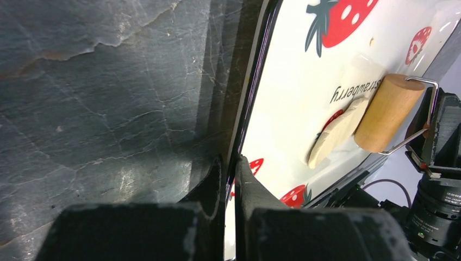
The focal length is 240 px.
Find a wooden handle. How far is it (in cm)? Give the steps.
Location: (399, 92)
Endpoints: (367, 150), (405, 81)
Apparent span = √((405 - 367)² + (150 - 81)²) = 79 px
True span ≈ 8.9 cm
Distance from the camera = focal length · true span / apparent span = 240 · 8.9 / 79 = 27.0 cm
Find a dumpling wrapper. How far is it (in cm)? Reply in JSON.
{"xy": [340, 130], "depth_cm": 24.7}
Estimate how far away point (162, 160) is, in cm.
12.2
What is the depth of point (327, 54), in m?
0.161
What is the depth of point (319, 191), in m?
0.377
